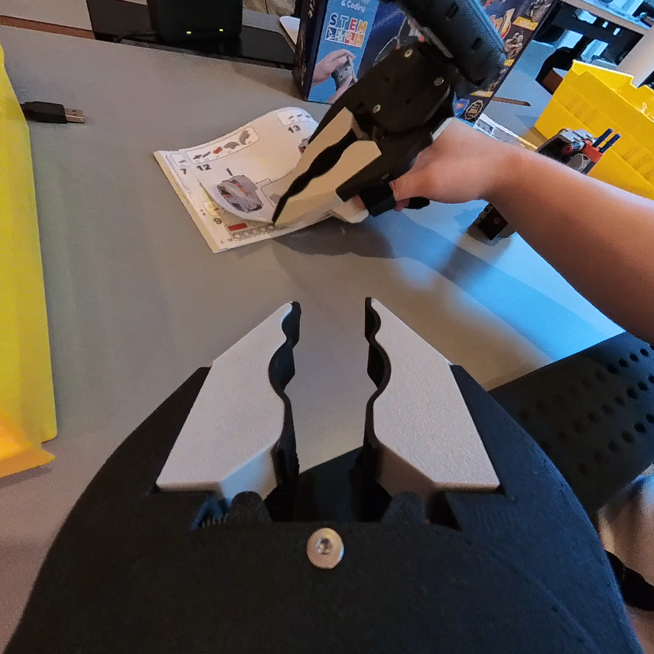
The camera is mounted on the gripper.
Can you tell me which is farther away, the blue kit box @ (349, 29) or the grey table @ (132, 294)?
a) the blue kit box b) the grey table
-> a
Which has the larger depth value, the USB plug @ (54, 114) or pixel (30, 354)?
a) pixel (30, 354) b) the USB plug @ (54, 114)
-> b
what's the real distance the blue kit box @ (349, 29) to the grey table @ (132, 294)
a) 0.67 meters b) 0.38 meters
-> b
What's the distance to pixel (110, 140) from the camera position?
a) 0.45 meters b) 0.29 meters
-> b
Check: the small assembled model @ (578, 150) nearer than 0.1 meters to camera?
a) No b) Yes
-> a
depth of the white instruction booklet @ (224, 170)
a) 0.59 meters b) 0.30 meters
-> b
